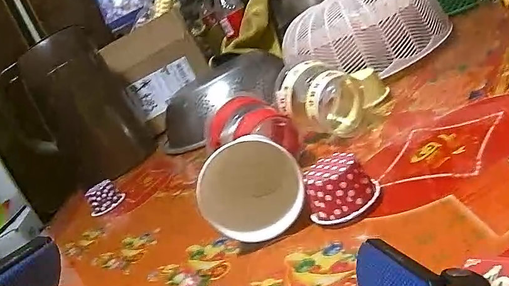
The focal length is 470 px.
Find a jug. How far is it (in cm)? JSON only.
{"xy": [81, 101], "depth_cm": 73.9}
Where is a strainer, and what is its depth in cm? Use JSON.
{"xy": [384, 22], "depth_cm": 47.8}
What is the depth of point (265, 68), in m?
0.677
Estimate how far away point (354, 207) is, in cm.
28.3
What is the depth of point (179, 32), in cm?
85.7
